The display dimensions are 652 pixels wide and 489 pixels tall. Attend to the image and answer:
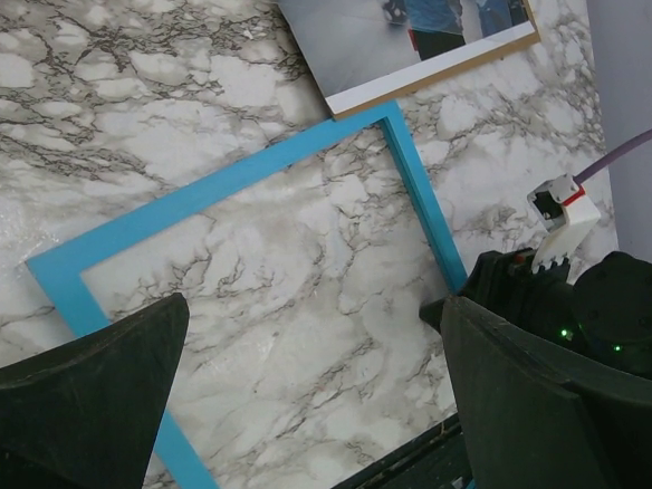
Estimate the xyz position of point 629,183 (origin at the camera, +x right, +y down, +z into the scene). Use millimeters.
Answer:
(518, -104, 731)

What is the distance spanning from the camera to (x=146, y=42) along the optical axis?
1.045ft

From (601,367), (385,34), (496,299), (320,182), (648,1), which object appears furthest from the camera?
(648,1)

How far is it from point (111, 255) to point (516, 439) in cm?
26.4

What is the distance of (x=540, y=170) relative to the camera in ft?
1.995

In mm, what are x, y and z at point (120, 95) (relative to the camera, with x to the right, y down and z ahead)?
(-143, -103, 306)

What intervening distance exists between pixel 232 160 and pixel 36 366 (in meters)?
0.279

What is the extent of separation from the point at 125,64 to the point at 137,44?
0.019 m

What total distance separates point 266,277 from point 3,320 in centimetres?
17.5

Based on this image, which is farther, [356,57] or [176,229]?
[356,57]

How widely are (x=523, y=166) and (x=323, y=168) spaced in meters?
0.327

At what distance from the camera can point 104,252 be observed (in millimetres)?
278

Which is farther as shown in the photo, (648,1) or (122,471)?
(648,1)

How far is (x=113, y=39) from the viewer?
1.003 feet

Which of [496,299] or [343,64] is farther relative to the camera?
[343,64]

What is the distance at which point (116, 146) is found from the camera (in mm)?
303

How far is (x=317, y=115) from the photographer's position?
1.306 ft

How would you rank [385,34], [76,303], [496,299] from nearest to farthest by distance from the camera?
[76,303] → [496,299] → [385,34]

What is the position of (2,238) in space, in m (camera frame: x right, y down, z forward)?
(-0.194, -0.004, 0.264)

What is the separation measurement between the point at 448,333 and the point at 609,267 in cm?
20.1

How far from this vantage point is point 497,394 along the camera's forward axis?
99mm

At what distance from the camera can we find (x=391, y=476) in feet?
1.392

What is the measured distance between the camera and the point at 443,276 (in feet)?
1.573
